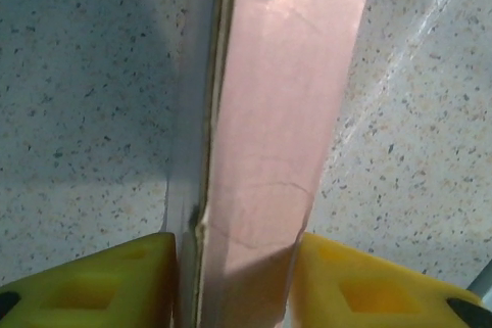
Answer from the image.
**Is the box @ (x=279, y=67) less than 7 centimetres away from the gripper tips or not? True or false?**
true

